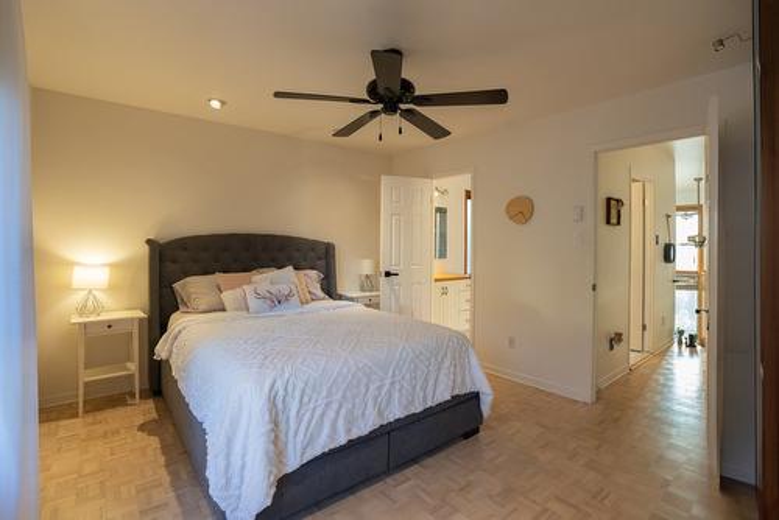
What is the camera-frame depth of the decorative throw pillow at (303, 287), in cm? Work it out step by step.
Edge pixels: (297, 270), (306, 304)
Actual span parallel to the image plane ≈ 34.4 cm
Apparent span = √((306 - 297)² + (304 - 270)²) = 35 px
Focal length ≈ 390 px
Depth = focal length × actual span / apparent span = 390 × 34.4 / 35 = 383.3 cm
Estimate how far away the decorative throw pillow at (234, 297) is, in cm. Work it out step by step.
Edge pixels: (221, 298), (246, 298)
Actual span parallel to the image plane ≈ 22.0 cm
Apparent span = 246 - 221 = 25 px
Depth = focal length × actual span / apparent span = 390 × 22.0 / 25 = 343.2 cm
